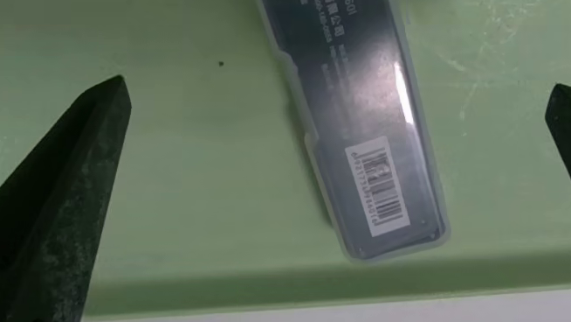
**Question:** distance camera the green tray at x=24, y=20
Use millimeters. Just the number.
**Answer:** 161

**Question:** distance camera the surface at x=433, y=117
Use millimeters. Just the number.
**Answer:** 177

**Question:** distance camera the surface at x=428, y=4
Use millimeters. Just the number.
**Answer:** 160

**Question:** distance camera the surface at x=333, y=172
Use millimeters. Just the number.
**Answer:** 170

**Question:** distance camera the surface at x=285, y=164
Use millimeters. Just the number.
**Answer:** 185

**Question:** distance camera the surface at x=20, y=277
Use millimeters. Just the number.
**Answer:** 74

